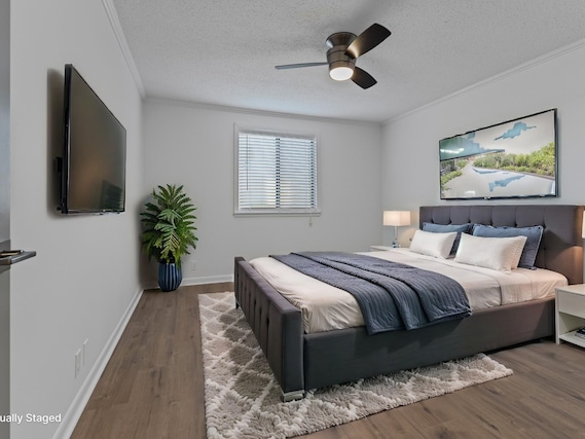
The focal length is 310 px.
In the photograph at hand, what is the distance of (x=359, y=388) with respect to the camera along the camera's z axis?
1976mm

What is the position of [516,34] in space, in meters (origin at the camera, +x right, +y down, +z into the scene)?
(1.99, -1.64, 2.74)

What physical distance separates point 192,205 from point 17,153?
345cm

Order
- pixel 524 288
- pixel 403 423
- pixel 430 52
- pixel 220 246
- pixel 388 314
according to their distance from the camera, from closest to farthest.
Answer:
pixel 403 423 → pixel 388 314 → pixel 524 288 → pixel 430 52 → pixel 220 246

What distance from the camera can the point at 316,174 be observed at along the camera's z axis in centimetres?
538

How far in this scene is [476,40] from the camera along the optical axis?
2851mm

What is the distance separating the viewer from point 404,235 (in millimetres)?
5126

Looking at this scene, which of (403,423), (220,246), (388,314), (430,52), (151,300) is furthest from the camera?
(220,246)

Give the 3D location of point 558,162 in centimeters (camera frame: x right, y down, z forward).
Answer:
(260, -55, 302)

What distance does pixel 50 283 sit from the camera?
1443 millimetres

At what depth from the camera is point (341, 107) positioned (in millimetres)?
4776

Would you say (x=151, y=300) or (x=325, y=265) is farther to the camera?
(x=151, y=300)

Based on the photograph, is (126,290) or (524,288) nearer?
(524,288)

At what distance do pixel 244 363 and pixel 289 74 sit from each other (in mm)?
3030

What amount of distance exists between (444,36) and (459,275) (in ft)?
6.96

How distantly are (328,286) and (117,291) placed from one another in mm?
1928

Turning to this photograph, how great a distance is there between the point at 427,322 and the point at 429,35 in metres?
2.46

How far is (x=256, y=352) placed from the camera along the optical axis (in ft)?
8.09

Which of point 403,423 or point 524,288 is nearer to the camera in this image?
point 403,423

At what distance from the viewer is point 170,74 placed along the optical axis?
3.65m

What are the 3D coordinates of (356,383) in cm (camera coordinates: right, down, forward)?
(41, 107, 202)

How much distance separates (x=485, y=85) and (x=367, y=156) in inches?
88.1

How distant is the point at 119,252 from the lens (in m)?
2.99
